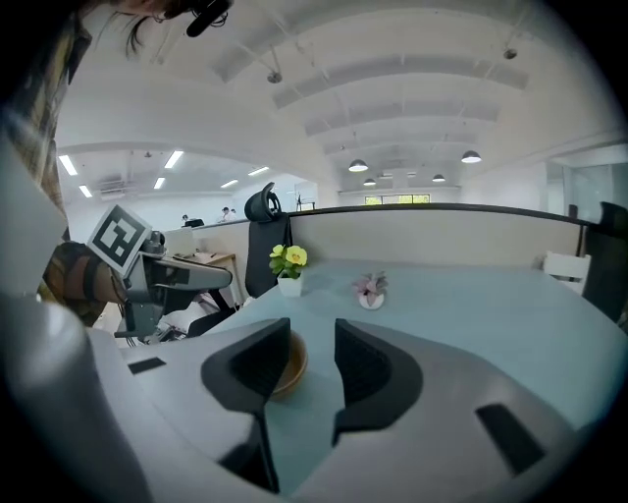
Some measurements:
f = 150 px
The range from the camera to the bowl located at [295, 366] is 19.3 centimetres.
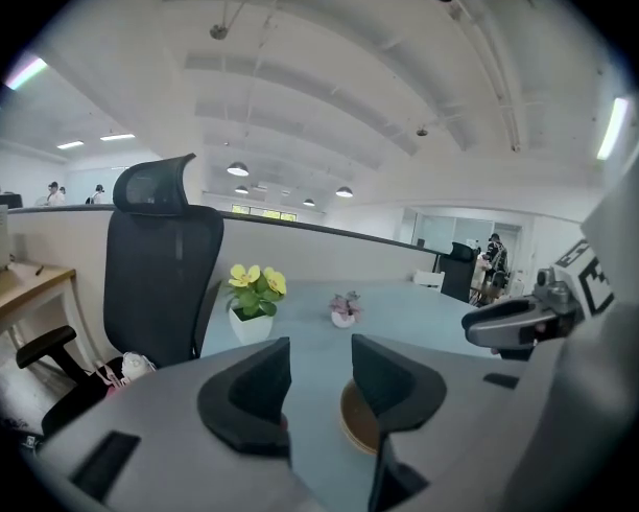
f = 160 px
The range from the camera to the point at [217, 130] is 285.4 centimetres.
